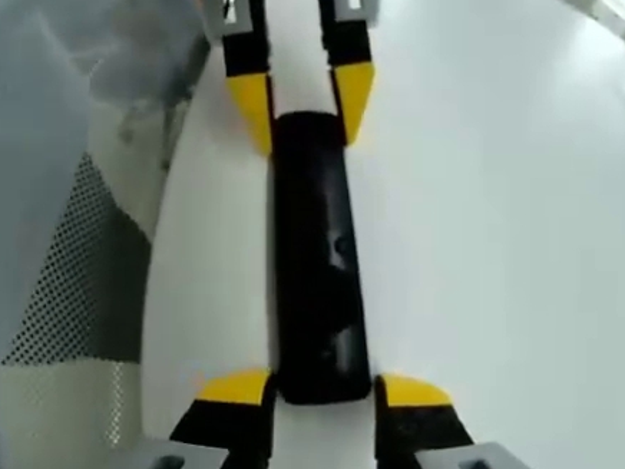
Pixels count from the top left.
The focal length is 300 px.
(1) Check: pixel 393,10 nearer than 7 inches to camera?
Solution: Nope.
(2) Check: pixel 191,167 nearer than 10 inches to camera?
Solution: Yep.
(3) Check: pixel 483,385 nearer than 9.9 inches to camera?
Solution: Yep.
